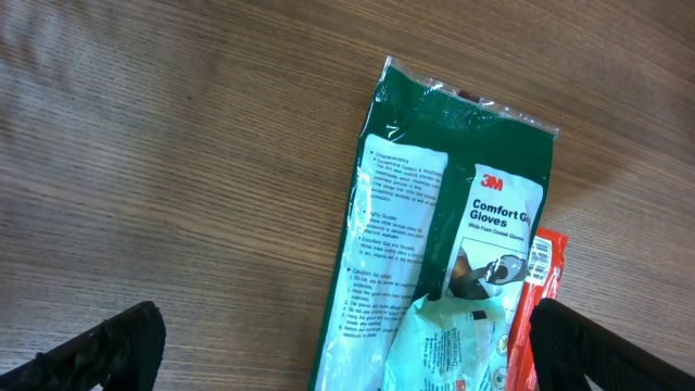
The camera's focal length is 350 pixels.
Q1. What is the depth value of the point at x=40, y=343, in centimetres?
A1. Approximately 17.1 cm

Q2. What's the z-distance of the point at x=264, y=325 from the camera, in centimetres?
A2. Approximately 19.9 cm

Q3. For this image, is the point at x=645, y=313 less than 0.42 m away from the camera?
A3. Yes

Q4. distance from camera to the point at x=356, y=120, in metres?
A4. Approximately 0.211 m

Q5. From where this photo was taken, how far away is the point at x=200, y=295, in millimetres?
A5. Approximately 190 mm

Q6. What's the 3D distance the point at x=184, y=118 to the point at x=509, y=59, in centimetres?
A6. Approximately 21.0 cm

